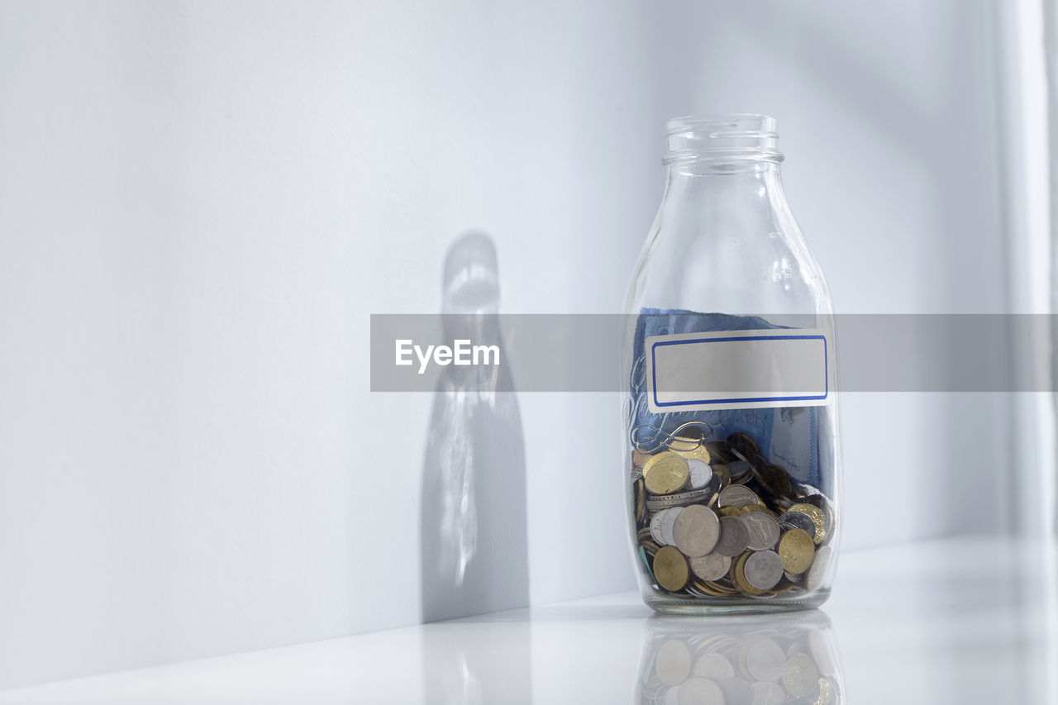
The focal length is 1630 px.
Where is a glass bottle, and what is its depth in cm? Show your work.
Pixel: (728, 385)
Opposite edges: (720, 119), (736, 610)
Size in pixels = √((736 - 720)² + (610 - 119)²) = 491 px
Actual size ≈ 23.1 cm
Depth = focal length · actual size / size in pixels = 1630 · 23.1 / 491 = 76.7 cm
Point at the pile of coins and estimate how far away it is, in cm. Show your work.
Pixel: (726, 520)
Opposite edges: (633, 479), (827, 564)
Size in pixels = √((827 - 633)² + (564 - 479)²) = 212 px
Actual size ≈ 9.8 cm
Depth = focal length · actual size / size in pixels = 1630 · 9.8 / 212 = 75.3 cm
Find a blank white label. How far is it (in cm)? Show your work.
Pixel: (737, 369)
Opposite edges: (649, 375), (831, 364)
Size in pixels = √((831 - 649)² + (375 - 364)²) = 182 px
Actual size ≈ 8.5 cm
Depth = focal length · actual size / size in pixels = 1630 · 8.5 / 182 = 76.1 cm
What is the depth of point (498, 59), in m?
0.821
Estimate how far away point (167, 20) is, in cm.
67.9
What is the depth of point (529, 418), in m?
0.829
